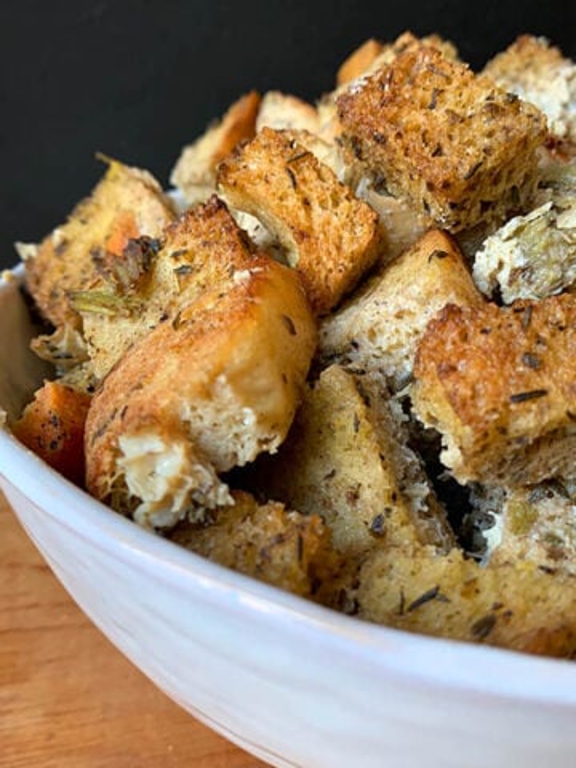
Point (x=533, y=504) sits 24.9 cm from the camera.
The distance from the camera to the bread cube at (x=444, y=138) is 27.5 cm.
The golden brown crouton at (x=202, y=378) and the bread cube at (x=444, y=138) are 6.7 cm apart.
The depth of point (x=376, y=461) is 25.3 cm.
From the look of it, the golden brown crouton at (x=202, y=378) is 24.1 cm from the camera.
The camera sees point (x=525, y=271) at a depth of 25.7 cm.
The segment joining point (x=525, y=271) and point (x=533, y=504) has a length of 3.8 cm.
The distance between the lens and point (x=373, y=272) is 28.2 cm.
